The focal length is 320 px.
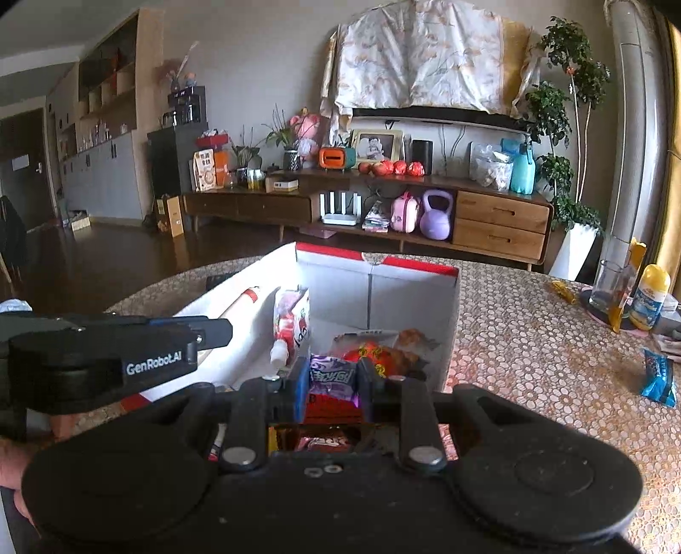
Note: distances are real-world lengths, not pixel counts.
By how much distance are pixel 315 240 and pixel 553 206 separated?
1.457m

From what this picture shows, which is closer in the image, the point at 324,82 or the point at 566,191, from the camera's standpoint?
the point at 566,191

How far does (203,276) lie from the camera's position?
0.560m

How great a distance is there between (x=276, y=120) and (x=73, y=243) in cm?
255.5

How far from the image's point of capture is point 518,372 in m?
0.325

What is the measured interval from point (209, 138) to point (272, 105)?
1.877ft

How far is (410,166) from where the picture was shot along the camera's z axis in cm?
163.9

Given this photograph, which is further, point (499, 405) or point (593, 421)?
point (593, 421)

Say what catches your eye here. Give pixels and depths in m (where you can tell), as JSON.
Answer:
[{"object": "yellow-capped bottle", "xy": [649, 296]}, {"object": "box", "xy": [409, 290], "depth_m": 0.356}, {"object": "blue snack pack", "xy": [660, 377]}, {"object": "purple snack pack", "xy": [332, 375], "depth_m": 0.128}, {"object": "glass", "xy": [609, 286]}]

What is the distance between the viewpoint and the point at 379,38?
1.425 meters

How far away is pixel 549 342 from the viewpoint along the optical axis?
367 millimetres

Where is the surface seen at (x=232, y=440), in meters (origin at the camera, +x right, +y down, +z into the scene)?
(-0.022, 0.032, 0.061)

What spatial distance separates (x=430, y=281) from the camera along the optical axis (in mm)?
340

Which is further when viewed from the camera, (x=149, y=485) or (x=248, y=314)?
(x=248, y=314)

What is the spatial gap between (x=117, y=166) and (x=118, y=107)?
2.088 feet

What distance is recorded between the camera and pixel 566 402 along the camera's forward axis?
0.890ft

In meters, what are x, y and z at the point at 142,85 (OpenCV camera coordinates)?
(-1.745, -1.852, 2.027)

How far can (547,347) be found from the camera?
0.357 meters
